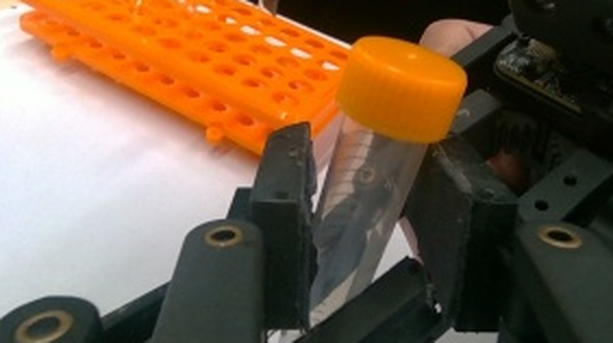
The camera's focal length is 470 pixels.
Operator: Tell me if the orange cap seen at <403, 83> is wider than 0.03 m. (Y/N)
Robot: N
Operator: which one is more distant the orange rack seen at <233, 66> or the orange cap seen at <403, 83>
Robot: the orange rack
